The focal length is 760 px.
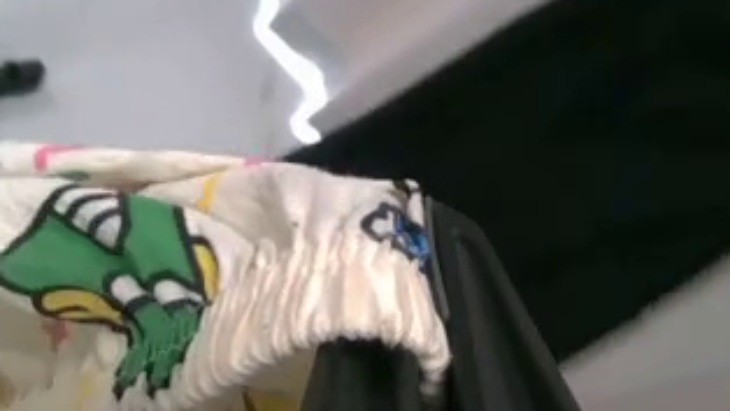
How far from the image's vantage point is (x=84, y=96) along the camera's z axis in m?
1.077

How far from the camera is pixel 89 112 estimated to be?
107.5 cm

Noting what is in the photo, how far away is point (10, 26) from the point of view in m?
1.022

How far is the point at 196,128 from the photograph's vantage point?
1172 mm
